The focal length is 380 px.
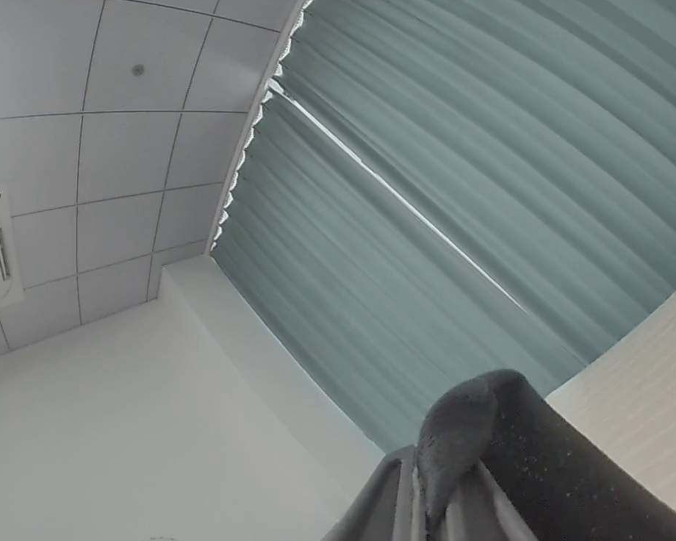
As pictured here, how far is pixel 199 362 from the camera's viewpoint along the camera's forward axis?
10.040 feet

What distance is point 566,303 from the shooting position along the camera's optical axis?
1.624 m

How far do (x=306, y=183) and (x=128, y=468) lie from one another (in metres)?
2.265

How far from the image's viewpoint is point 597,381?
114.4 cm

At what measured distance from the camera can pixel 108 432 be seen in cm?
244.9

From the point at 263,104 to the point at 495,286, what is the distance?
77.49 inches

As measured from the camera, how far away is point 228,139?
2.661 metres

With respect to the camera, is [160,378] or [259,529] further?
[160,378]

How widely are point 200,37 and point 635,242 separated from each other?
8.113ft

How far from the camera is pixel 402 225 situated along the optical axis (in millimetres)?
2104

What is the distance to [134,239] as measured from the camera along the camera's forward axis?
2717 millimetres

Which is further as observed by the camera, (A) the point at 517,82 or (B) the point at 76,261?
(B) the point at 76,261

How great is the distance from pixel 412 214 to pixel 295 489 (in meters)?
2.108

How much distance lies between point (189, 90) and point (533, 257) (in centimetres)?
215.6

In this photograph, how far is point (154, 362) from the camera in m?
2.930

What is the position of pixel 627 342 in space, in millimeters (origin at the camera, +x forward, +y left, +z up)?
(1146, -1059, -287)

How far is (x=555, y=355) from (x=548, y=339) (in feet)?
0.309

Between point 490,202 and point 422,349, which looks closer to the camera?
point 490,202

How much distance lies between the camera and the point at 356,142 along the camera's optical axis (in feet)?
7.057

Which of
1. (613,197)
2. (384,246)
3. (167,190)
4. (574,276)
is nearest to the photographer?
(613,197)

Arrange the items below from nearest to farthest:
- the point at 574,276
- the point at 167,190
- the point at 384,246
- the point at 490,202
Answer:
the point at 574,276 < the point at 490,202 < the point at 384,246 < the point at 167,190

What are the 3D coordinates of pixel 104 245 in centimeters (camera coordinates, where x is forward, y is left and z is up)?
(253.8, 164.6, 15.6)

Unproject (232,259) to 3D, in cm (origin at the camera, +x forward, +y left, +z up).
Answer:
(327.6, 90.3, 8.6)
